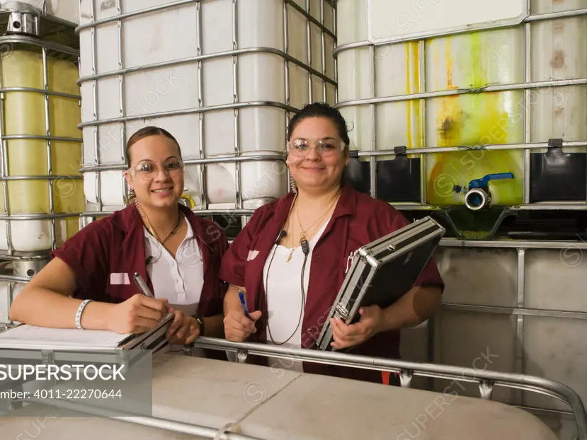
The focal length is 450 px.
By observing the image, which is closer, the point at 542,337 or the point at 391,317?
the point at 391,317

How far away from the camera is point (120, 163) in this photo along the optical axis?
2.21 m

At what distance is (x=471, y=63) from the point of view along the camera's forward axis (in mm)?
1529

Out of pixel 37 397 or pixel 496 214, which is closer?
pixel 37 397

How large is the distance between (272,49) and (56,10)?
64.1 inches

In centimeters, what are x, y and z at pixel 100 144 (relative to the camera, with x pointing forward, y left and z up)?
(227, 96, 38)

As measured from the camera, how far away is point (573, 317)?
1.41 metres

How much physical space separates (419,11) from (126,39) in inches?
53.8

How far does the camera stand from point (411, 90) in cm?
161

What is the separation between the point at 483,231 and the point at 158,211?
111cm

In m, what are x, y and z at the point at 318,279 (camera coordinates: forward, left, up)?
(1.31, -0.07, -0.17)

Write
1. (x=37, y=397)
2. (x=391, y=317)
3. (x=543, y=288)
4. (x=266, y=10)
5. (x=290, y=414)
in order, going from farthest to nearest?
(x=266, y=10)
(x=543, y=288)
(x=391, y=317)
(x=37, y=397)
(x=290, y=414)

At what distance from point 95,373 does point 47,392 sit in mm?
91

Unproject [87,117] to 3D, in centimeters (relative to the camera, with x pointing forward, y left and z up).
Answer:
(231, 104, 52)

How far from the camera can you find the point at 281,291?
137 centimetres

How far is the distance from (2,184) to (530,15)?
2801 millimetres

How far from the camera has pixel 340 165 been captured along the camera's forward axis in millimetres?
1406

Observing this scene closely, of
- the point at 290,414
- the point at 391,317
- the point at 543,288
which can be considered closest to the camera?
the point at 290,414

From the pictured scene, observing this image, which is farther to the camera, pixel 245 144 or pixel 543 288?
pixel 245 144

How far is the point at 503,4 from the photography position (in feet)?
4.76

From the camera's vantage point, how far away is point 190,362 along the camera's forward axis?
104 centimetres

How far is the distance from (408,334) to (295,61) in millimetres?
1270

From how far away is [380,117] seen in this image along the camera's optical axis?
1684mm
